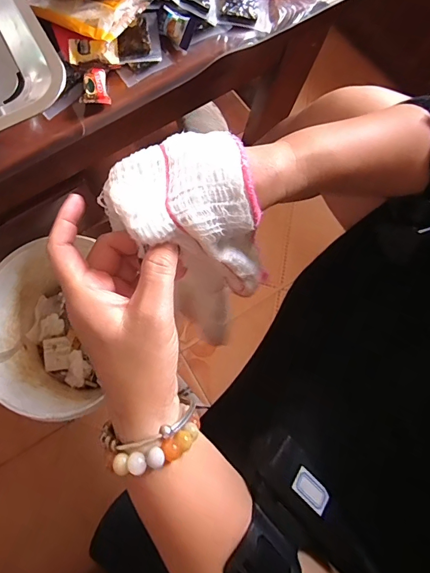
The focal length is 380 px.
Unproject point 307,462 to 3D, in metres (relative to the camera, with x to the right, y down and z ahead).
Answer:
(0.053, 0.104, 0.293)

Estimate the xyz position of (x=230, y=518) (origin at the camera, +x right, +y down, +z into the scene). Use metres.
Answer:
(0.003, 0.124, 0.261)

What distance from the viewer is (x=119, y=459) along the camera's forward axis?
0.755 ft

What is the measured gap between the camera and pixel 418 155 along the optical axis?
0.277 m

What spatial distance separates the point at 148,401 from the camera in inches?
8.95

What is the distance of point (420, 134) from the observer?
0.902 feet

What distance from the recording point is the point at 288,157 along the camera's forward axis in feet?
0.835

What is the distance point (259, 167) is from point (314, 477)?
0.201 meters

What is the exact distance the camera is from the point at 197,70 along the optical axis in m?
0.368

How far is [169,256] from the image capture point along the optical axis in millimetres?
238

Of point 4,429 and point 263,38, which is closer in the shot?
point 263,38

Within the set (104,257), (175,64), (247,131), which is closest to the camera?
(104,257)

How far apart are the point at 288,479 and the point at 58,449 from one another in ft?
2.262

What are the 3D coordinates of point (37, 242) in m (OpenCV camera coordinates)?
(-0.300, -0.079, 0.601)

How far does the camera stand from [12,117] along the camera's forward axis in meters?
0.269

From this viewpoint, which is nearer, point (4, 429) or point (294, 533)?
point (294, 533)

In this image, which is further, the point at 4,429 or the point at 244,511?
the point at 4,429

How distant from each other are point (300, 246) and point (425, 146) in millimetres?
628

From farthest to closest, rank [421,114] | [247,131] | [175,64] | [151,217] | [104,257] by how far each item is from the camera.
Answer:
[247,131] → [175,64] → [421,114] → [104,257] → [151,217]

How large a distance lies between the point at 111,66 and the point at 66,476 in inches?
31.25

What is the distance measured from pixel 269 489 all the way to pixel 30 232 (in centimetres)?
46.5

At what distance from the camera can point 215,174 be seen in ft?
0.757

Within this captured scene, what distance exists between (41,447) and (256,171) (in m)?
0.794
